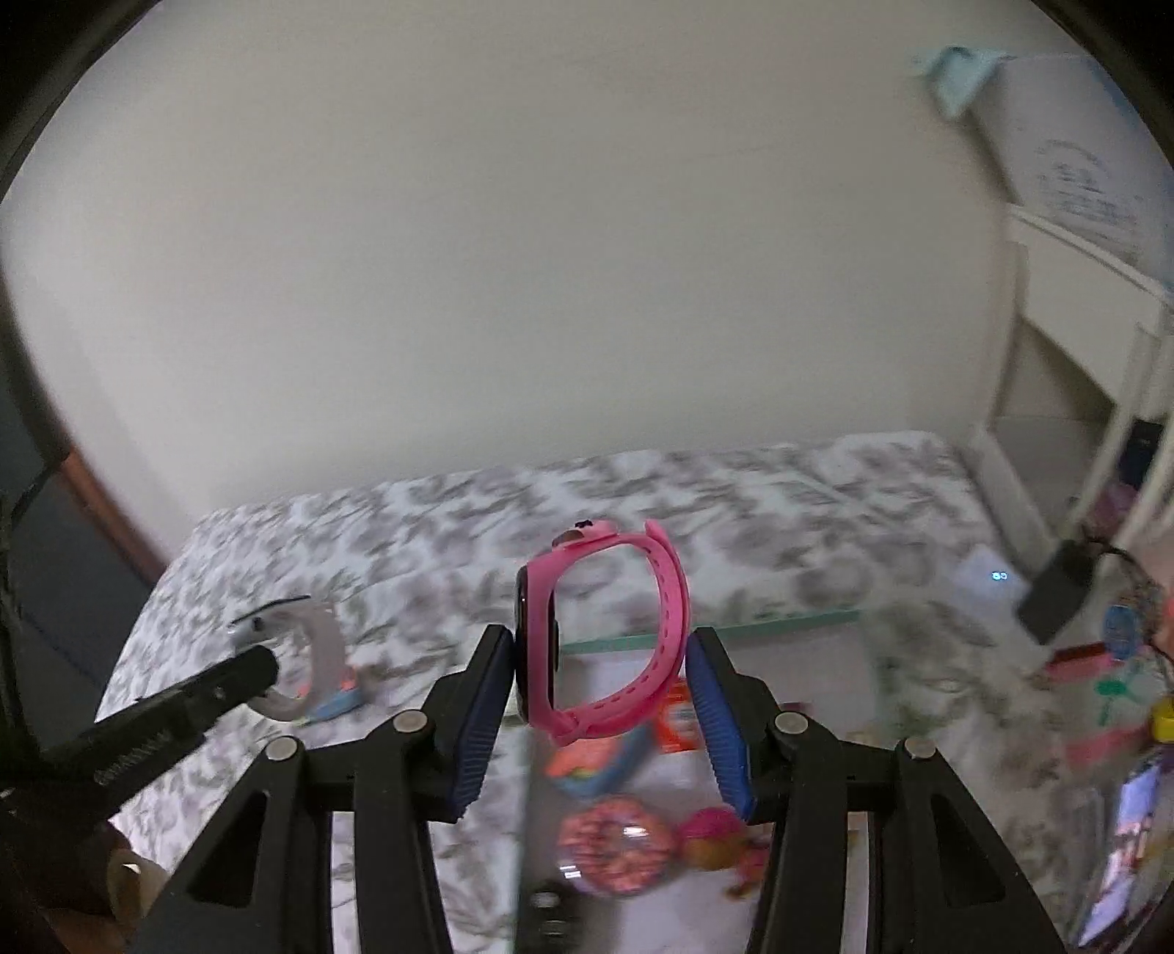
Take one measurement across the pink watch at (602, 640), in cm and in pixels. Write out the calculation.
Actual size ≈ 6.3 cm
Opposite edges: (602, 521), (602, 737)
Apparent size = 737 - 521 = 216 px
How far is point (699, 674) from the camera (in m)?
0.102
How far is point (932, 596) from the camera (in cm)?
29.1
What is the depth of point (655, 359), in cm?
43.2
